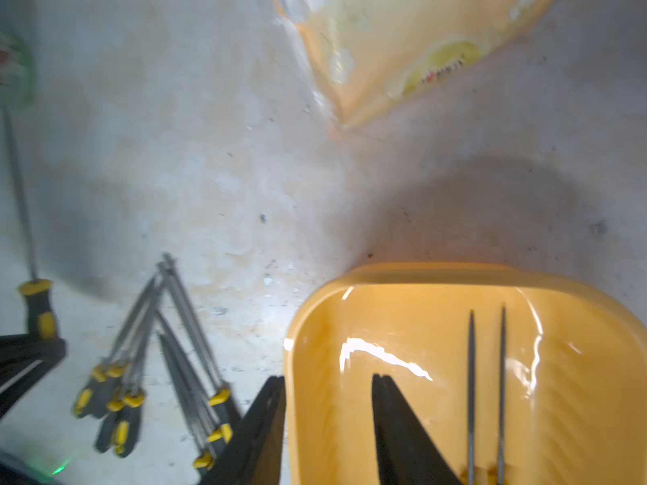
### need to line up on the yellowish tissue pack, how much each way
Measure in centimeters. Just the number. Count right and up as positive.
+2.7, +10.5

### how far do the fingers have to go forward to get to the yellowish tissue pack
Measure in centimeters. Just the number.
10.0

